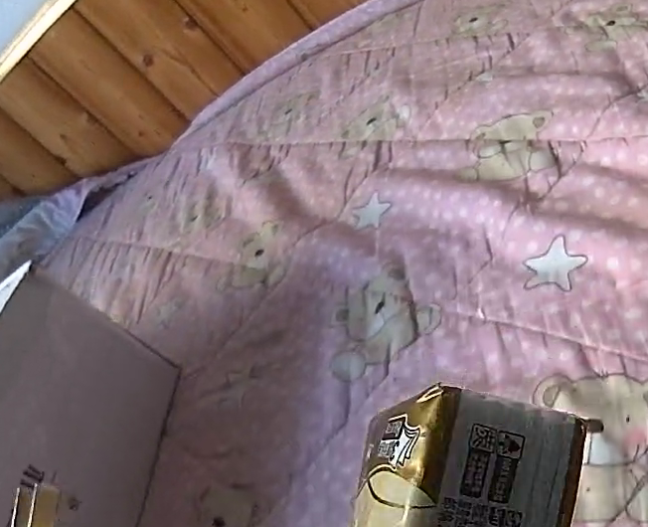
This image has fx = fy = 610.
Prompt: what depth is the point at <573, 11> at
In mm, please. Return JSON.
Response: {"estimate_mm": 378}

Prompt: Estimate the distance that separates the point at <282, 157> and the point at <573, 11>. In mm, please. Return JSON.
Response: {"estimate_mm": 245}

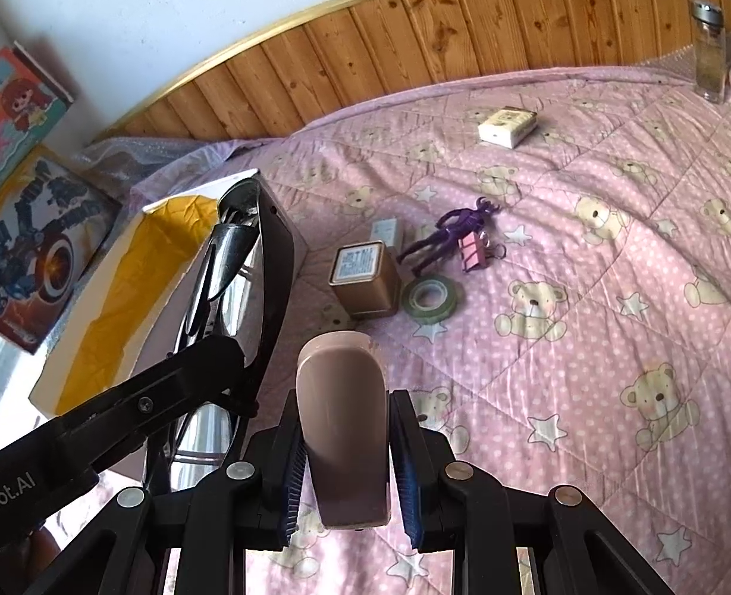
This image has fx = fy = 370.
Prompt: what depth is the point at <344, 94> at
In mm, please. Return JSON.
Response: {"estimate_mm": 630}

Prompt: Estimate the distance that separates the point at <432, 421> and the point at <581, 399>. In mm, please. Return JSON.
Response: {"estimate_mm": 110}

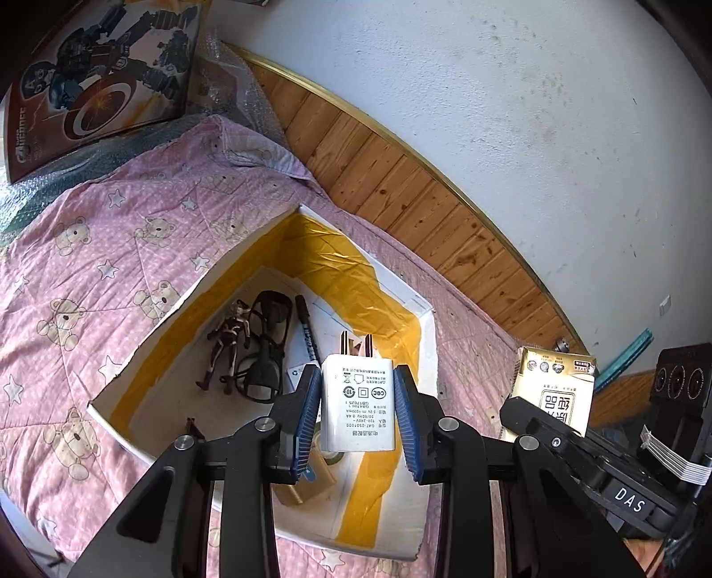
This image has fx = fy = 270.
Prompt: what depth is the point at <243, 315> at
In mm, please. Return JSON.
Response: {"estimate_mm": 305}

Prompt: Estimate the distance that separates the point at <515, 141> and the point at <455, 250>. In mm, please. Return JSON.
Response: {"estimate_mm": 348}

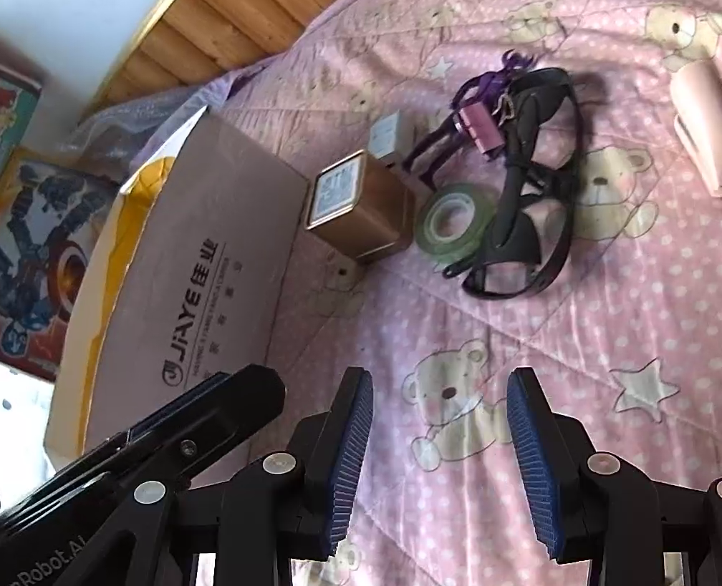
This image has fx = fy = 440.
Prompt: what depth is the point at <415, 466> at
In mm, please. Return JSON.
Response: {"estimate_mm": 208}

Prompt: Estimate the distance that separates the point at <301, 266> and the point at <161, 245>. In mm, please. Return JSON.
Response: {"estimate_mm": 114}

